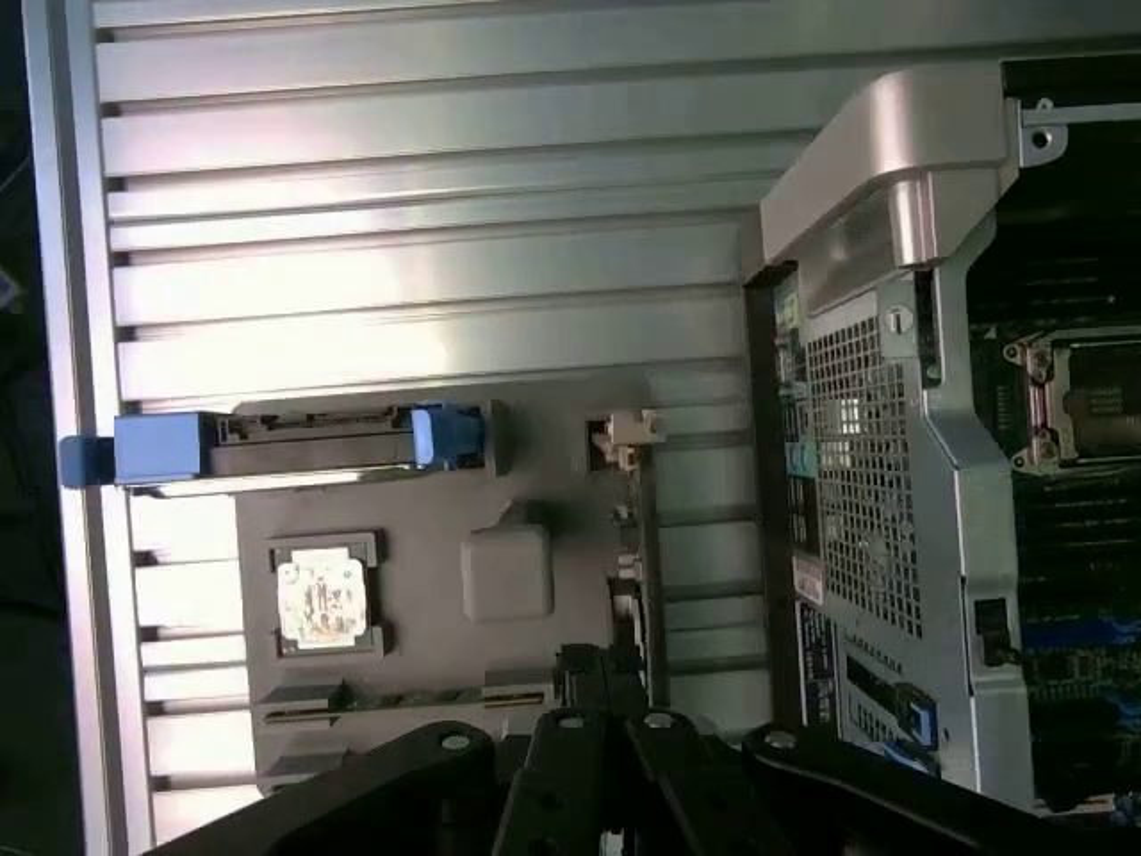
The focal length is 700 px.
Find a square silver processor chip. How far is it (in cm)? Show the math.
Pixel: (323, 605)
Endpoints: (319, 550), (325, 648)
Size in pixels = √((325 − 319)² + (648 − 550)²) = 98 px
Real size ≈ 4.9 cm
Depth = focal length × real size ÷ size in pixels = 700 × 4.9 ÷ 98 = 35.0 cm
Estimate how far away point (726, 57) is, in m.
0.37
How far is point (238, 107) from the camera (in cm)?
36.8
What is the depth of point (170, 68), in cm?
36.8
